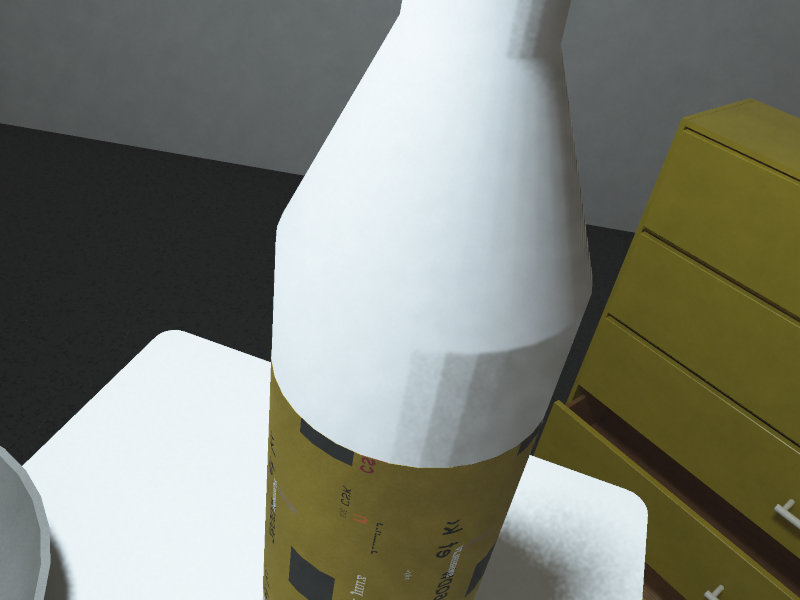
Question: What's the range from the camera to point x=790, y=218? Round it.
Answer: About 35 inches.

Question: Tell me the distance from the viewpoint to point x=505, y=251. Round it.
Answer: About 5 inches.

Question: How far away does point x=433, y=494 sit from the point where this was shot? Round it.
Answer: About 7 inches.

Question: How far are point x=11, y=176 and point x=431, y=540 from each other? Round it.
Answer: About 94 inches.

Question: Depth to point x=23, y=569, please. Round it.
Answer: About 10 inches.

